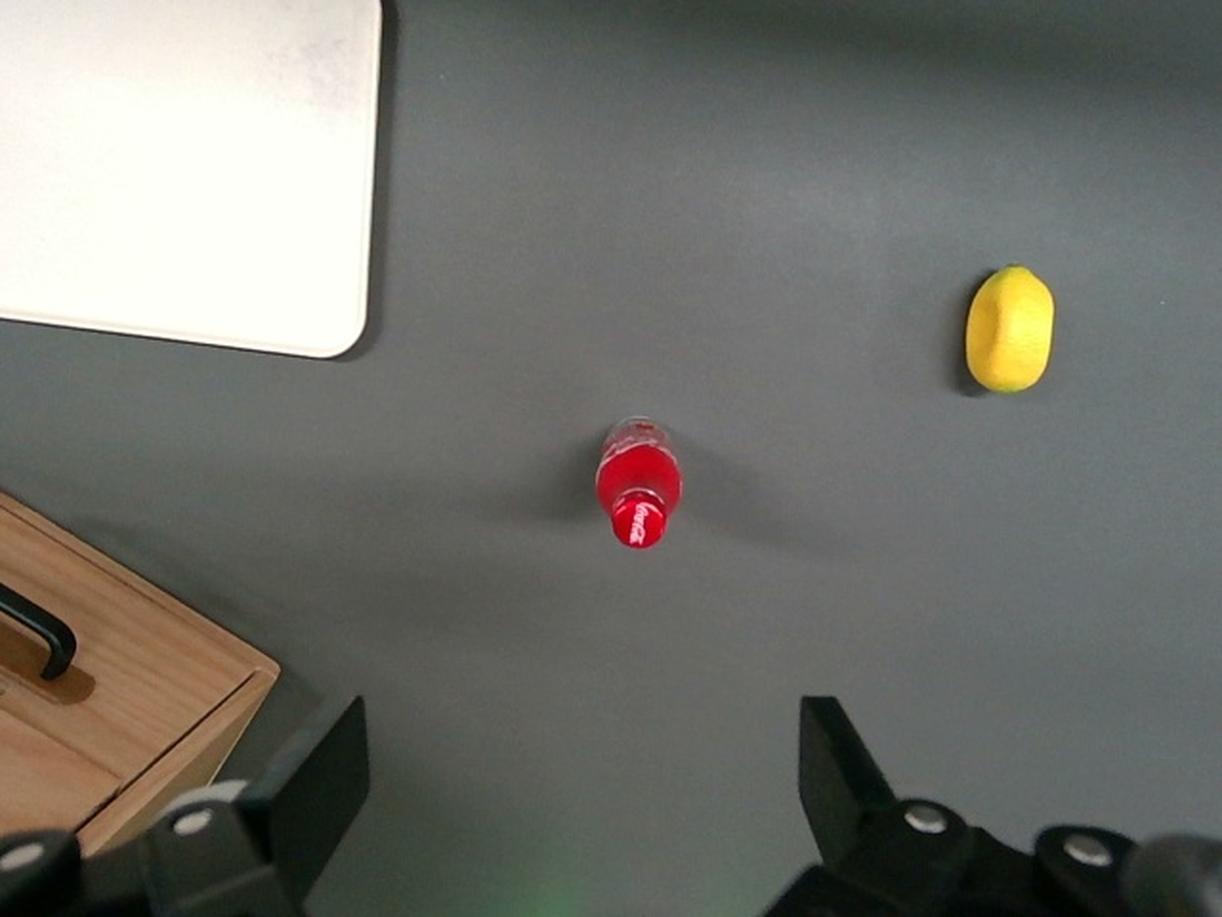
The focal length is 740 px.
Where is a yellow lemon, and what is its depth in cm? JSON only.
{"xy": [1011, 331], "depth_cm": 48.6}
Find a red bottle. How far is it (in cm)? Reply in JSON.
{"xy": [640, 484], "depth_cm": 40.0}
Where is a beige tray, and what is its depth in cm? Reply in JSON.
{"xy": [182, 161], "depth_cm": 52.0}
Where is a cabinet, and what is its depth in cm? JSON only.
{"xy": [134, 698], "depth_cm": 48.5}
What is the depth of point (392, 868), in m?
0.640
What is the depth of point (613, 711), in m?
0.603
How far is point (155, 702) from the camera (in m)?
0.493
